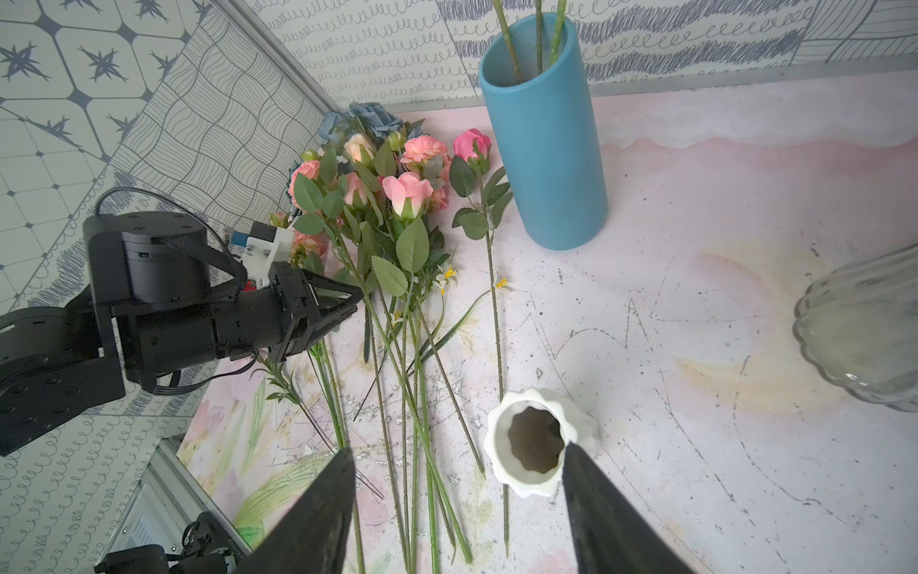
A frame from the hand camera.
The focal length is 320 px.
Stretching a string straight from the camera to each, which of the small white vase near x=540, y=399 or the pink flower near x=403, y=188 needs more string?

The pink flower.

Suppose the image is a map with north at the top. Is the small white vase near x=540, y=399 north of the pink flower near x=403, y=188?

No.

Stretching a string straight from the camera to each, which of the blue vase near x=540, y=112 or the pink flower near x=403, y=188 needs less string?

The blue vase.

